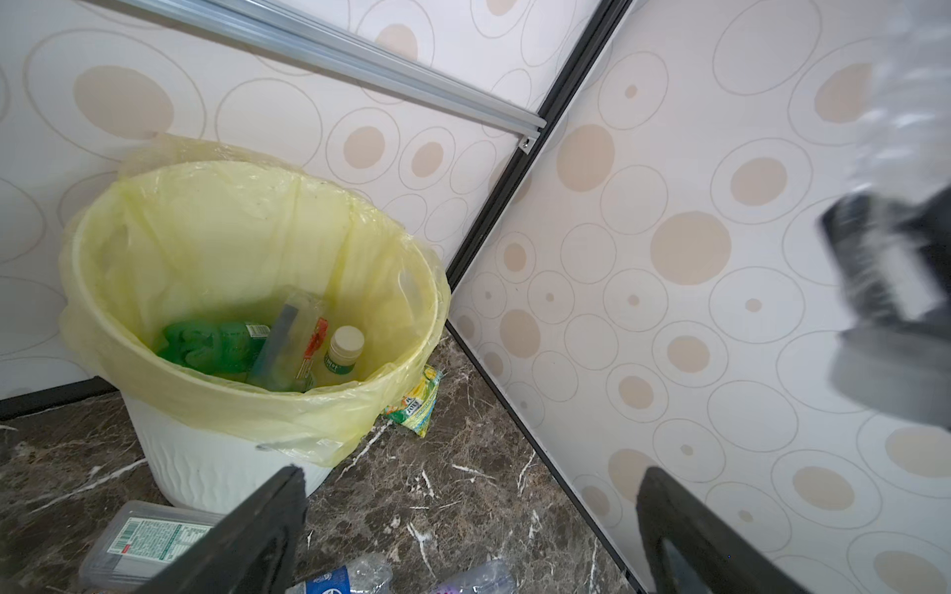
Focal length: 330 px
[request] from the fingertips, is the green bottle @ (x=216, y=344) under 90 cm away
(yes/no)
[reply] Yes
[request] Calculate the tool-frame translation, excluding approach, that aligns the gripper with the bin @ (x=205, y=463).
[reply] 20.7 cm left / 13.9 cm down
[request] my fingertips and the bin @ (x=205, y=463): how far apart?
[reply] roughly 27.7 cm
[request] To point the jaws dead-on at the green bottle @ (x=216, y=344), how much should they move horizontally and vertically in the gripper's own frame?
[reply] 28.1 cm left / 12.3 cm down
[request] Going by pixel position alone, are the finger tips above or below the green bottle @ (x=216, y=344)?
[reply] Below
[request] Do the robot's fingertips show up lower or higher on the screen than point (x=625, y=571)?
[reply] Higher
